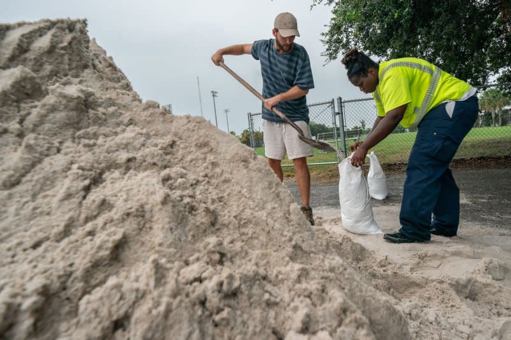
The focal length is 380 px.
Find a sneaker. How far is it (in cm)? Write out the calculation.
Position in the image: (400, 238)
Edge pixels: (383, 236), (428, 241)
Apparent size = √((428 - 383)² + (241 - 236)²) = 45 px
Actual size ≈ 33.8 cm
Distance = focal length · actual size / apparent size = 380 · 33.8 / 45 = 285.4 cm
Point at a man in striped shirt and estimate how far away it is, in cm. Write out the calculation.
Position in the image: (284, 98)
Edge pixels: (276, 16), (311, 223)
Apparent size = √((311 - 276)² + (223 - 16)²) = 210 px
Actual size ≈ 179.4 cm
Distance = focal length · actual size / apparent size = 380 · 179.4 / 210 = 324.6 cm
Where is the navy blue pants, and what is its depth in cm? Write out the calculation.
Position in the image: (435, 171)
Edge pixels: (418, 239), (453, 102)
Apparent size = √((453 - 418)² + (239 - 102)²) = 141 px
Actual size ≈ 103.0 cm
Distance = focal length · actual size / apparent size = 380 · 103.0 / 141 = 277.6 cm
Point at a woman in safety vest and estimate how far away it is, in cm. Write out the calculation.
Position in the image: (434, 137)
Edge pixels: (401, 58), (439, 234)
Apparent size = √((439 - 401)² + (234 - 58)²) = 180 px
Actual size ≈ 131.3 cm
Distance = focal length · actual size / apparent size = 380 · 131.3 / 180 = 277.2 cm
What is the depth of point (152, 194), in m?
1.50
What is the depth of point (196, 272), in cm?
135.3
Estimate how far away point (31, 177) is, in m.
1.50
